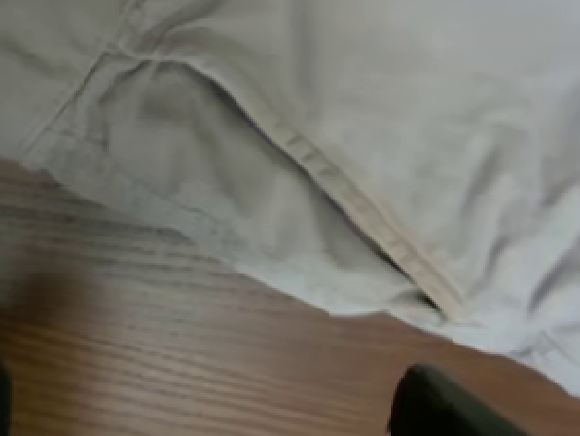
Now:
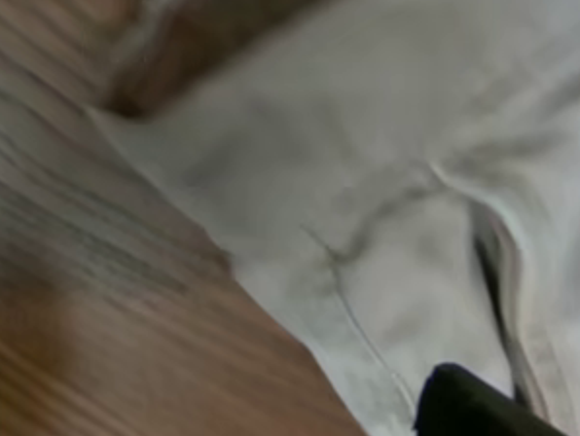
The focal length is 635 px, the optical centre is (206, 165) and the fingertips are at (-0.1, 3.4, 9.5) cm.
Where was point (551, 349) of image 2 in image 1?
[315, 148]
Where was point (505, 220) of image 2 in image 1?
[196, 68]
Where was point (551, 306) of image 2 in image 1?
[299, 116]
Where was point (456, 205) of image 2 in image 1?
[166, 70]
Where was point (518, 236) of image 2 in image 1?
[214, 75]
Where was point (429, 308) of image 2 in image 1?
[182, 152]
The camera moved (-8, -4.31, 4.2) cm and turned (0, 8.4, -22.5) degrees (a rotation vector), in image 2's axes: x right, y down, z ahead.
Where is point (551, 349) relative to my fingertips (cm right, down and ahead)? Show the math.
Match in image 1: (315, 148)
Lens distortion: small
With the camera's turn undone = (315, 148) rotated by (0, -8.4, 22.5) degrees = (221, 173)
Disparity in x = 221 - 551 = -330 px
Pixels from centre = 221 - 206 = 15 px
Depth = (focal length * move right - pixels from centre * move ahead) / disparity = (635 * (-8) - 15 * 4.2) / (-330) = (-5080 - 63) / (-330) = -5143 / (-330) = 15.6 cm
Right of the camera = (x - centre x) * depth / focal length = (551 - 206) * 15.6 / 635 = 8.5 cm
Down from the camera = (y - centre y) * depth / focal length = (349 - 165) * 15.6 / 635 = 4.5 cm
Offset = (right, down, depth) - fingertips = (8.5, 4.5, 15.6) - (-0.1, 3.4, 9.5) = (8.6, 1.1, 6.1) cm
Between the fingers? no
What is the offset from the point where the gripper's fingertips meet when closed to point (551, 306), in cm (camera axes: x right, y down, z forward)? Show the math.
Match in image 1: (299, 116)
Lens distortion: small
With the camera's turn undone = (299, 116) rotated by (0, -8.4, 22.5) degrees = (219, 138)
Disparity in x = 219 - 551 = -332 px
Pixels from centre = 219 - 206 = 13 px
Depth = (focal length * move right - pixels from centre * move ahead) / disparity = (635 * (-8) - 13 * 4.2) / (-332) = (-5080 - 54.6) / (-332) = -5134.6 / (-332) = 15.5 cm
Right of the camera = (x - centre x) * depth / focal length = (551 - 206) * 15.5 / 635 = 8.4 cm
Down from the camera = (y - centre y) * depth / focal length = (306 - 165) * 15.5 / 635 = 3.4 cm
Offset = (right, down, depth) - fingertips = (8.4, 3.4, 15.5) - (-0.1, 3.4, 9.5) = (8.5, 0.0, 6.0) cm
Between the fingers? no
